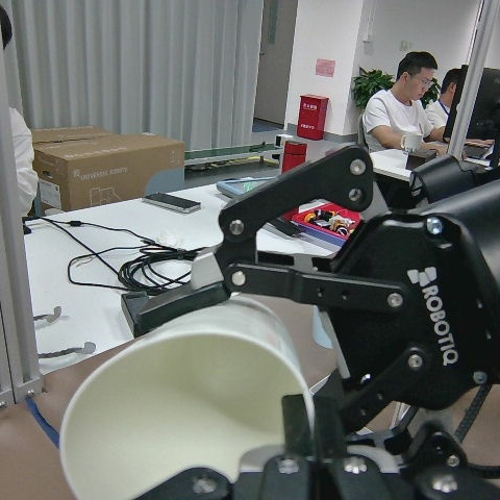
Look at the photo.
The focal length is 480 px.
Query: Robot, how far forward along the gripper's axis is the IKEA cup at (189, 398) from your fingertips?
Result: 4.7 cm
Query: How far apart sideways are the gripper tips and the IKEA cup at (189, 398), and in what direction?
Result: 5.2 cm left
